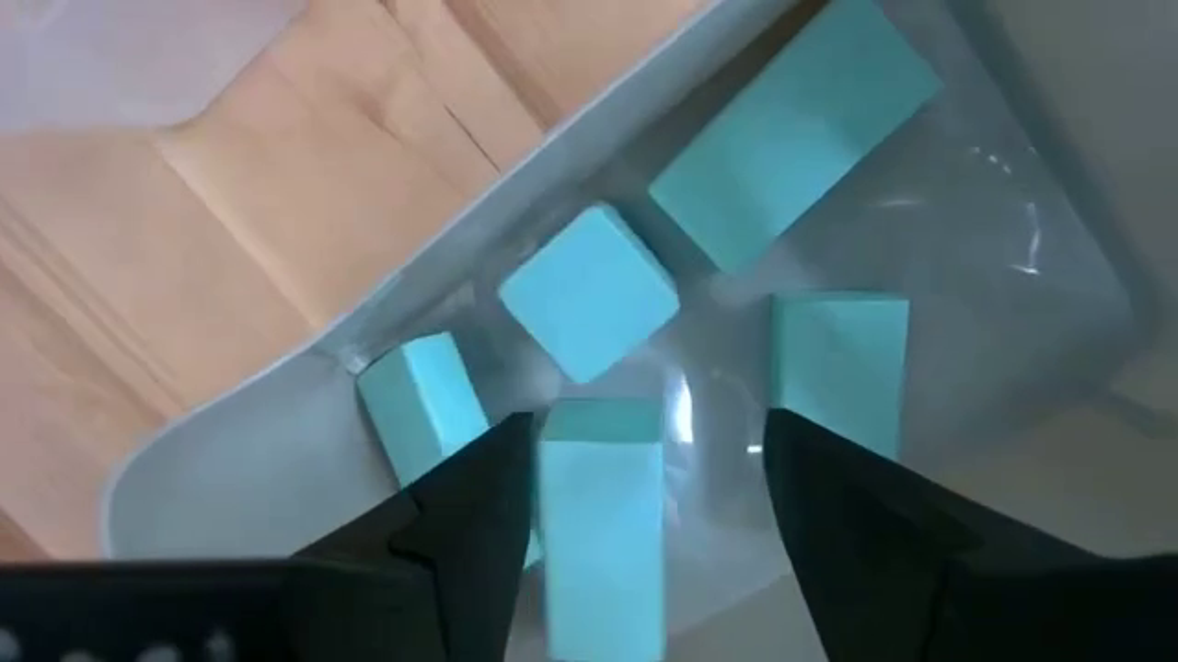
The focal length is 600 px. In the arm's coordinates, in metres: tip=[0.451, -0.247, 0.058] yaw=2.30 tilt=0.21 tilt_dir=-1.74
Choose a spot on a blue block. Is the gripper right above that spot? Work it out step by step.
Blue block: pixel (849, 81)
Going straight down, the gripper lands at: (666, 361)
Offset right in the picture ~ 0.038 m
Offset up in the picture ~ 0.068 m
Picture right, in the arm's axes = (cos(yaw), sin(yaw)) = (cos(2.30), sin(2.30)) = (-0.666, 0.746)
Picture up, in the arm's axes = (-sin(yaw), cos(yaw)) = (-0.746, -0.666)
Move = offset right * picture right + offset up * picture up = 0.038 * (-0.666, 0.746) + 0.068 * (-0.746, -0.666) = (-0.076, -0.017) m
Target = tip + move = (0.451, -0.247) + (-0.076, -0.017) = (0.375, -0.264) m
Distance to move = sqrt((-0.076)**2 + (-0.017)**2) = 0.078 m
Lined up (within 0.02 m)? 0.078 >= 0.02, so no
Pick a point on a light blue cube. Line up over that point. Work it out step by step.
Light blue cube: pixel (591, 296)
Going straight down, the gripper lands at: (666, 361)
Offset right in the picture ~ -0.017 m
Offset up in the picture ~ 0.022 m
Picture right, in the arm's axes = (cos(yaw), sin(yaw)) = (cos(2.30), sin(2.30)) = (-0.666, 0.746)
Picture up, in the arm's axes = (-sin(yaw), cos(yaw)) = (-0.746, -0.666)
Move = offset right * picture right + offset up * picture up = -0.017 * (-0.666, 0.746) + 0.022 * (-0.746, -0.666) = (-0.005, -0.027) m
Target = tip + move = (0.451, -0.247) + (-0.005, -0.027) = (0.446, -0.274) m
Distance to move = sqrt((-0.005)**2 + (-0.027)**2) = 0.027 m
Lined up before the move (within 0.02 m)? 0.027 >= 0.02, so no
